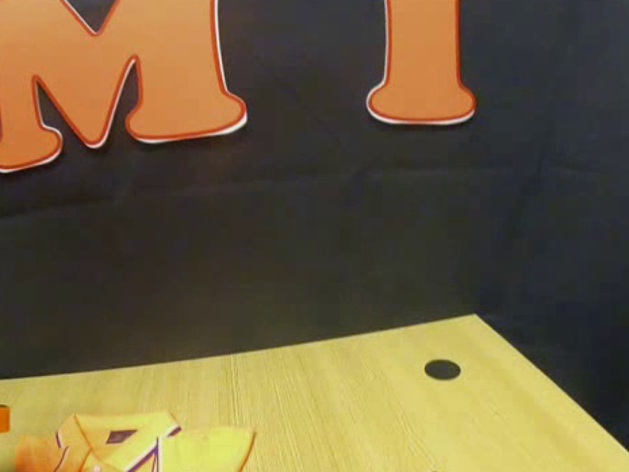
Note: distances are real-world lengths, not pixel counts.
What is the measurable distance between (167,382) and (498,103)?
25.94 inches

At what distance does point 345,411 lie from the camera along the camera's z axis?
0.484 metres

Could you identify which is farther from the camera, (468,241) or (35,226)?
(468,241)

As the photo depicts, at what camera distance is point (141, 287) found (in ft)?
1.873

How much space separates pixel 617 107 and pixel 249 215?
63.0 cm

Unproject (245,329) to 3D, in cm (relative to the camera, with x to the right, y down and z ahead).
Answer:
(-10.4, 15.8, 63.2)

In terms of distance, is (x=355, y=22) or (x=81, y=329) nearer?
(x=355, y=22)

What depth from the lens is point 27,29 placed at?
0.397m

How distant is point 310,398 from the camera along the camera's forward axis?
52.0cm

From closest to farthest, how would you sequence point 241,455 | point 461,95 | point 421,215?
point 241,455 → point 461,95 → point 421,215

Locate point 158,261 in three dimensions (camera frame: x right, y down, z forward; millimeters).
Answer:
(-211, 35, 562)

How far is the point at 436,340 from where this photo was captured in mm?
643

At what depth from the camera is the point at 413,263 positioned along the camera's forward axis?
0.639 metres

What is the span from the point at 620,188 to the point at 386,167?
1.332ft

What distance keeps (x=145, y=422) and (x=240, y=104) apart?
0.459 m

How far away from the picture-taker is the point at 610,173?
0.591m

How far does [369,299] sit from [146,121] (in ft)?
1.407

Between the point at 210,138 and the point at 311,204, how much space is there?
16.4 cm

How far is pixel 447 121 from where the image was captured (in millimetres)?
551

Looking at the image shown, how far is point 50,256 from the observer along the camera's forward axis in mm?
524

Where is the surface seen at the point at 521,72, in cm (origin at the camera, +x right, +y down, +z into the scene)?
(29.3, -27.9, 53.3)

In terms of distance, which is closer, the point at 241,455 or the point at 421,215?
the point at 241,455

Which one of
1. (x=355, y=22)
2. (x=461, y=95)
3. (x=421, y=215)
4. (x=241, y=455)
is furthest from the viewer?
(x=421, y=215)
